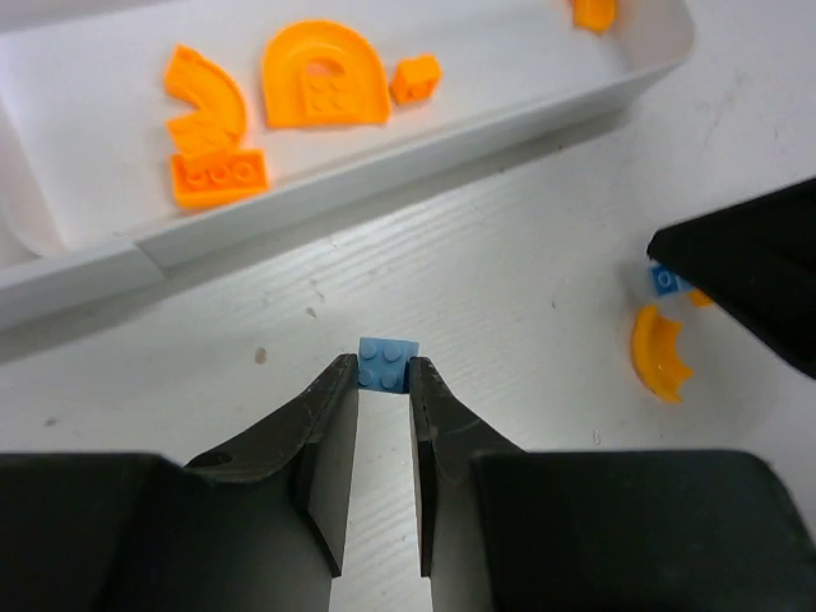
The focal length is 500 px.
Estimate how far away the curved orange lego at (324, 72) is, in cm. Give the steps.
Physical size ≈ 4.7 cm
Edges: (261, 76), (382, 70)
Size in pixels = √((382 − 261)² + (76 − 70)²) = 121 px
Distance = focal length × physical size ÷ size in pixels = 500 × 4.7 ÷ 121 = 19.4 cm
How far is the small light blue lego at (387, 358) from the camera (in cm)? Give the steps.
Physical size ≈ 1.6 cm
Edges: (385, 392), (389, 339)
Size in pixels = √((389 − 385)² + (392 − 339)²) = 53 px
Distance = focal length × physical size ÷ size in pixels = 500 × 1.6 ÷ 53 = 15.1 cm
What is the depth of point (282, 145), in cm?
19.2
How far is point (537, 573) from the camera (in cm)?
3.2
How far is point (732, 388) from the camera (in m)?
0.236
